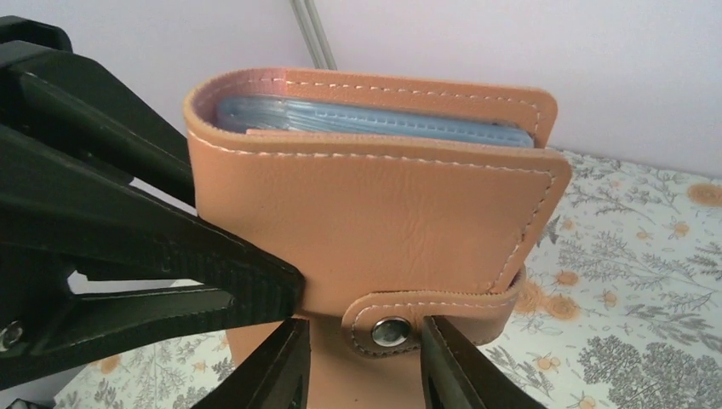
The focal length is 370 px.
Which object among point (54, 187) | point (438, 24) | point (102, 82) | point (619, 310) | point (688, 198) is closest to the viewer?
point (54, 187)

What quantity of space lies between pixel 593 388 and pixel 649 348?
0.229ft

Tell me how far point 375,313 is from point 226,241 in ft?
0.131

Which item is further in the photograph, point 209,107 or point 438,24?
point 438,24

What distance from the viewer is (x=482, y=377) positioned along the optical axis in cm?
6.2

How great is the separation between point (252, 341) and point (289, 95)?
7.2cm

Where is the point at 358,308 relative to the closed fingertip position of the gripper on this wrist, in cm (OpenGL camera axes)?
(-0.3, 0.9, 0.4)

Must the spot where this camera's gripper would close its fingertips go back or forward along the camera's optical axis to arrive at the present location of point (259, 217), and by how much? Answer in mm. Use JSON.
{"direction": "back", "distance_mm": 19}

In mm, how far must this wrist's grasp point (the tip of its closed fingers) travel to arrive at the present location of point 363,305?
11

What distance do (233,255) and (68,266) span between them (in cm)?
5.0

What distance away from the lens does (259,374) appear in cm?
6.4

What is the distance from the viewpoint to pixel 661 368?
337mm

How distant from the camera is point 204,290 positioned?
0.093 metres

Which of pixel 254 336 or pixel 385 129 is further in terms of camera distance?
pixel 254 336

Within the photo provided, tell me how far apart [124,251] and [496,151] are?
0.074m

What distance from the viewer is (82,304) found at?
0.092m

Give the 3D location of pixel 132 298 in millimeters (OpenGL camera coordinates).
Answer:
(-59, -23, -93)

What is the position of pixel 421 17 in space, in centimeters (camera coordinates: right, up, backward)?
(9.1, 29.1, -55.6)

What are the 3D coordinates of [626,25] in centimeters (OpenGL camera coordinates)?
(29.6, 20.5, -40.6)

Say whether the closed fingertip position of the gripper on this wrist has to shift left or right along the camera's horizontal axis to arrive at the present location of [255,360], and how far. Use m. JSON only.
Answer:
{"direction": "left", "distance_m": 0.022}

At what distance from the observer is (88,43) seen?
1.501 feet

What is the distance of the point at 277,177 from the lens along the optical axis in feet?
0.224

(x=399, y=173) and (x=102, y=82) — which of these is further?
(x=102, y=82)

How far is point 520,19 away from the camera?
1.543ft

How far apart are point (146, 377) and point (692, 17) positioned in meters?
0.765

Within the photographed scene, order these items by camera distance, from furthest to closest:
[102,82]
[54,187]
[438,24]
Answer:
1. [438,24]
2. [102,82]
3. [54,187]

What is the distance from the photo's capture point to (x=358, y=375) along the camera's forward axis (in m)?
0.114
